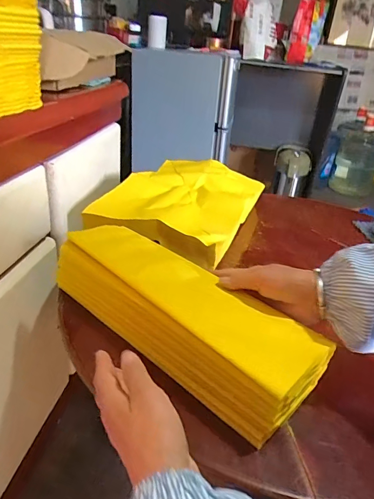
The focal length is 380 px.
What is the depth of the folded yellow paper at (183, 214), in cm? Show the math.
Endpoints: (87, 205), (227, 251)
True size ≈ 29.8 cm
Apparent size = sqrt((227 - 87)^2 + (251 - 205)^2) = 147 px
Depth = focal length * true size / apparent size = 380 * 29.8 / 147 = 77.0 cm
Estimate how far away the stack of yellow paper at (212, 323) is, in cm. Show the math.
Endpoints: (71, 231), (295, 411)
True size ≈ 35.5 cm
Apparent size = sqrt((295 - 71)^2 + (411 - 231)^2) = 287 px
Depth = focal length * true size / apparent size = 380 * 35.5 / 287 = 47.0 cm
